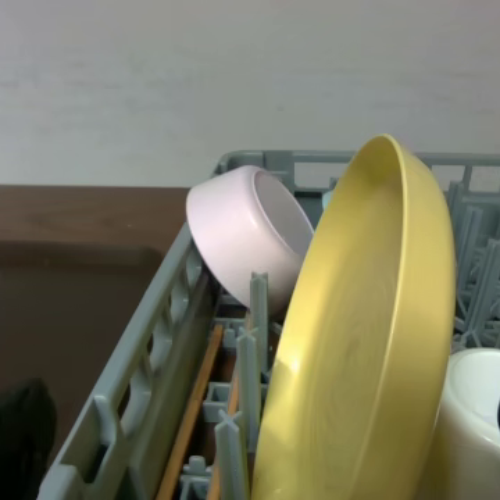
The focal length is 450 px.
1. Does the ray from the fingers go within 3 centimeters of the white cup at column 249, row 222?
no
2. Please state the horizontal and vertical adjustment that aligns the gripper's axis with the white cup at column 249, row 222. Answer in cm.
left: 1.4 centimeters / down: 4.0 centimeters
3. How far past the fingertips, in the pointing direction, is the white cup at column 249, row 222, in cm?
21.1 centimeters
